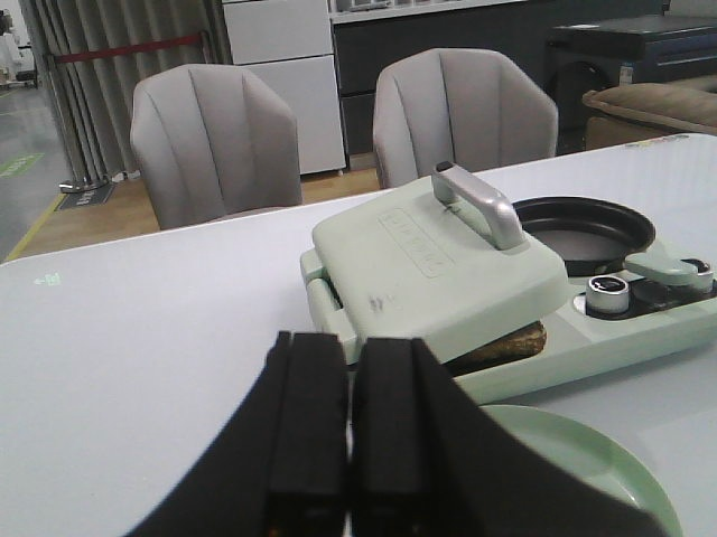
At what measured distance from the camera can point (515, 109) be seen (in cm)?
140.8

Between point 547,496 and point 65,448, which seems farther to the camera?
point 65,448

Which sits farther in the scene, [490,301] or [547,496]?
[490,301]

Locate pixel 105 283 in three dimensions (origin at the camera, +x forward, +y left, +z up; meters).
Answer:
(0.745, 0.342, -0.054)

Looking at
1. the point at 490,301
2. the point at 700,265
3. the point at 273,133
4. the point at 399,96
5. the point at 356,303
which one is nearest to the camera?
the point at 490,301

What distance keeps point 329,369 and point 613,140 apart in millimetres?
1939

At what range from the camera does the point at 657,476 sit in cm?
38.5

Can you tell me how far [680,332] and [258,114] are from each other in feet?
4.748

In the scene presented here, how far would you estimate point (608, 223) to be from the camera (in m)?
0.616

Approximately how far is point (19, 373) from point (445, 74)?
1.200m

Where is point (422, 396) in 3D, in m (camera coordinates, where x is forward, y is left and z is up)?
(0.093, -0.011, -0.026)

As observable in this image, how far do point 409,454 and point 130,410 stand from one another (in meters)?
0.488

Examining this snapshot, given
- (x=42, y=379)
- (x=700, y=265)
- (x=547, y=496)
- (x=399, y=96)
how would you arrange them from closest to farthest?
(x=547, y=496) → (x=700, y=265) → (x=42, y=379) → (x=399, y=96)

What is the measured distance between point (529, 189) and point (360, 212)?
16.99 inches

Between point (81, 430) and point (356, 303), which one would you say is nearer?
point (356, 303)

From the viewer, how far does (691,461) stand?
39.3 cm

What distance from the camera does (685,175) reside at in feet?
2.932

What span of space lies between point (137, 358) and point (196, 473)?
0.558m

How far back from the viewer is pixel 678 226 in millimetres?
730

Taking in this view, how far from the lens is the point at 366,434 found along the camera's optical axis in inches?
3.40

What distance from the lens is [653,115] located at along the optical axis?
5.407ft

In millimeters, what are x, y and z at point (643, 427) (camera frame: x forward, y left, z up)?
(426, -218, -142)

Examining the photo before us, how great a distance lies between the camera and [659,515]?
1.120 feet
